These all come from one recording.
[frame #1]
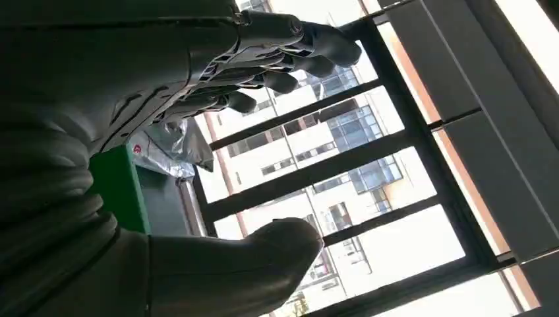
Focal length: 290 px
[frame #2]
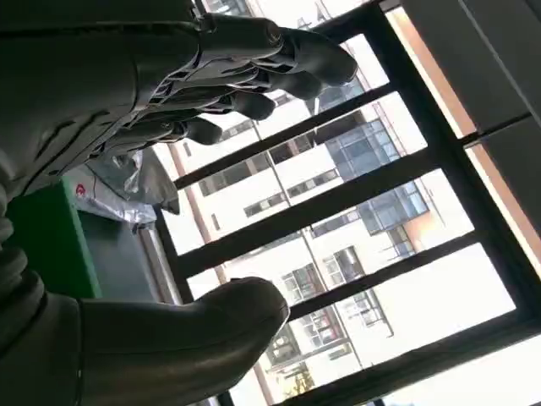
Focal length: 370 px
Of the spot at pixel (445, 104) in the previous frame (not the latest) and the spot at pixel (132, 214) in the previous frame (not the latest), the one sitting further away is the spot at pixel (445, 104) in the previous frame (not the latest).
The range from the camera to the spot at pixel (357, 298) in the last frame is 6.8 ft.
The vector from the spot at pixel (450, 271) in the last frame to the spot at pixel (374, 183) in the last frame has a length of 2.0 ft.
